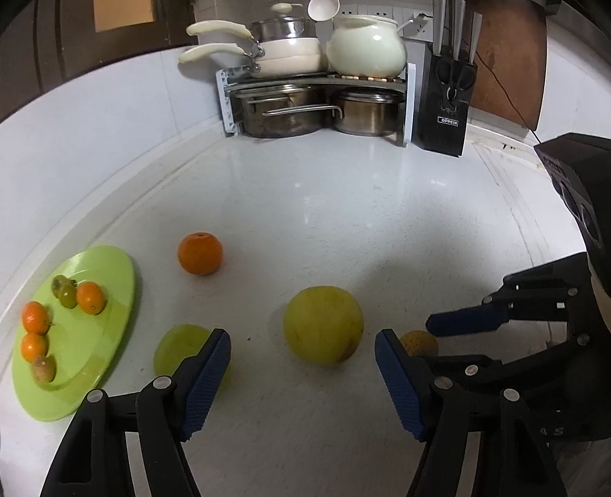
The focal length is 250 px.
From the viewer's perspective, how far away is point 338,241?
9.79 inches

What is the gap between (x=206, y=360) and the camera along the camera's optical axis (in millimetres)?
85

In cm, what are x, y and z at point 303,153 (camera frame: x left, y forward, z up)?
(0.3, 42.6, 16.7)

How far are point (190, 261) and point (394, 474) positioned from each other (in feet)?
0.729

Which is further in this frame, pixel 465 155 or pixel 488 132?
pixel 488 132

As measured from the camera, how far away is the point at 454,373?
0.330 ft

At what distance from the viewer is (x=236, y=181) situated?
14.23 inches

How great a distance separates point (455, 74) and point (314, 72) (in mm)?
273

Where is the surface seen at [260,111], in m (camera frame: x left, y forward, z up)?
(0.089, 0.455, 0.278)

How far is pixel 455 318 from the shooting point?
14.0cm

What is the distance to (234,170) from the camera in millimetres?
395

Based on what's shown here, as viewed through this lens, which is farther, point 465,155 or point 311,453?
point 465,155

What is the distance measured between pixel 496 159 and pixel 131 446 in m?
0.743

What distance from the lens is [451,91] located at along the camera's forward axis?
1.115ft

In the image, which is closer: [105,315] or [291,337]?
[291,337]

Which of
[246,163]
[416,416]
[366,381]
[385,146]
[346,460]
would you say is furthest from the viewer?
[385,146]

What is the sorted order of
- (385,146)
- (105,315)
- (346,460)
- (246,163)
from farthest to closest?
(385,146)
(246,163)
(105,315)
(346,460)

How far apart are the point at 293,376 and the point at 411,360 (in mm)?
95

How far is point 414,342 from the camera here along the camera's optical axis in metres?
0.142

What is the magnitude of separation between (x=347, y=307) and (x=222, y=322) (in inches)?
4.05

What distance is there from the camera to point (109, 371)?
0.488 feet

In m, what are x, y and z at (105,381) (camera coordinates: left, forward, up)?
(0.170, 0.141, -0.108)

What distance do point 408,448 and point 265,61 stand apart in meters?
0.604
